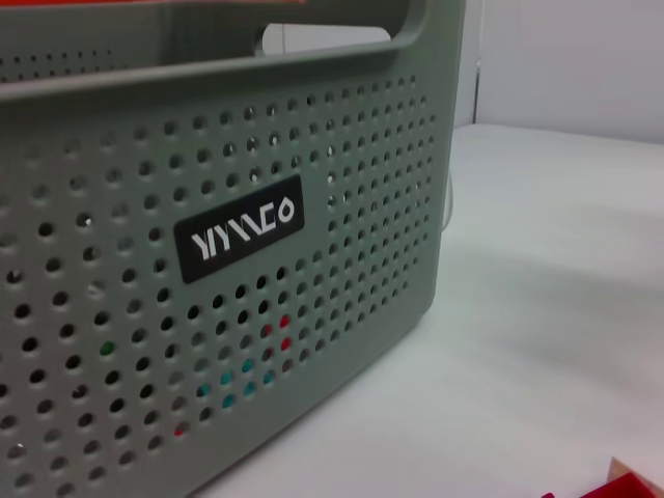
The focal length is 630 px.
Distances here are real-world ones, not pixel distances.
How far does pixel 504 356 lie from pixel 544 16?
60.8 centimetres

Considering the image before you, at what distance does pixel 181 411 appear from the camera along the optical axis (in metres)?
0.217

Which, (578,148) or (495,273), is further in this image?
(578,148)

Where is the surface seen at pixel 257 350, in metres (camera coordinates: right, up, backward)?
(-0.025, -0.037, -0.238)

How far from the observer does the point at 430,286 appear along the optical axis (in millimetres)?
351

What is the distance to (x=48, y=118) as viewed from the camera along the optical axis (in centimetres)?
15.7

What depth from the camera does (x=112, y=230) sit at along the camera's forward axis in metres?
0.181

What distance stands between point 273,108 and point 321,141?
28 millimetres

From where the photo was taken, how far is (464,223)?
51.8 centimetres

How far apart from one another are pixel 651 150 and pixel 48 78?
0.634 m

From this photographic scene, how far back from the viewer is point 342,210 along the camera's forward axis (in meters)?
0.259

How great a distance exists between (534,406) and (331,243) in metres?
0.125

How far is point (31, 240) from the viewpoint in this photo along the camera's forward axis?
0.165 meters

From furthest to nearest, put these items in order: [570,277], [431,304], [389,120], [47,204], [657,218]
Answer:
1. [657,218]
2. [570,277]
3. [431,304]
4. [389,120]
5. [47,204]

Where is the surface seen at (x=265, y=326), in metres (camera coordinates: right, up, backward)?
(-0.023, -0.028, -0.241)

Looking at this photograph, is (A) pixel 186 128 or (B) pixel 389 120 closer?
(A) pixel 186 128

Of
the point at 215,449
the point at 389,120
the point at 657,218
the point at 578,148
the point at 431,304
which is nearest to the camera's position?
the point at 215,449

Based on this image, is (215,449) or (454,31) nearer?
(215,449)

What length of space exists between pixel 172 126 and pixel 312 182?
0.223 feet

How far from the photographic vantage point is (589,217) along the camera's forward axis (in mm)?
526

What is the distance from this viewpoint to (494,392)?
30.3 centimetres

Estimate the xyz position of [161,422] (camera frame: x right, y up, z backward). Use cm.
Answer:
(-5.5, -5.7, -21.2)

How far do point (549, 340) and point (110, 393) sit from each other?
242mm
